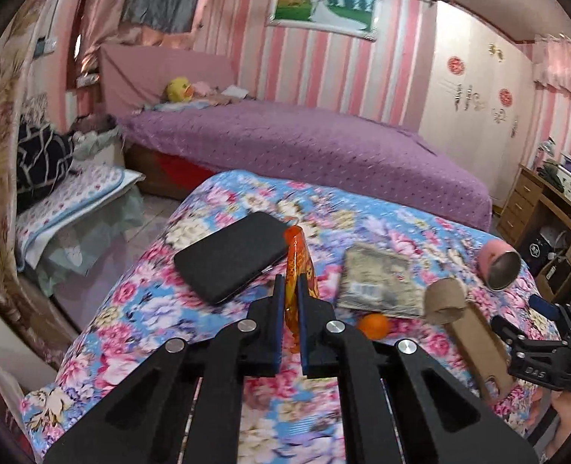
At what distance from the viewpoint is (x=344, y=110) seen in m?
2.474

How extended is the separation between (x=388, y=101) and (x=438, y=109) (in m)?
0.751

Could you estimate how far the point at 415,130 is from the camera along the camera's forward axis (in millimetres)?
1958

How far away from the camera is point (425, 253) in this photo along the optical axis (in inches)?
12.48

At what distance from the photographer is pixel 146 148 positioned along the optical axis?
1.019 metres

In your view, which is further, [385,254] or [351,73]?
[351,73]

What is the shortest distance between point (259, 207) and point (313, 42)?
9.157 feet

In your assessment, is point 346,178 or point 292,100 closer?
point 346,178

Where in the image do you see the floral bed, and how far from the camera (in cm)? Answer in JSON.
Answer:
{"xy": [148, 286], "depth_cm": 21.0}

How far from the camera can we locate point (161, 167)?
3.484ft

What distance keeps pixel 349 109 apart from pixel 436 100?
1087 mm

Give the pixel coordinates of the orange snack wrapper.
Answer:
(298, 270)

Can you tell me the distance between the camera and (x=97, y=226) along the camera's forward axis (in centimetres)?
43.1

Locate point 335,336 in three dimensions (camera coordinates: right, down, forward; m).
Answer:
(0.016, 0.033, 0.068)

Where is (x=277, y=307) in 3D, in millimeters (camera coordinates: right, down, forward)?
(-3, 28, 84)

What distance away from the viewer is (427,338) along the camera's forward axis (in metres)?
0.200

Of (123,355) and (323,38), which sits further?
(323,38)

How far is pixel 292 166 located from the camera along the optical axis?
942 millimetres

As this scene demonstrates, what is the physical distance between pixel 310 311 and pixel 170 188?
4.075 ft
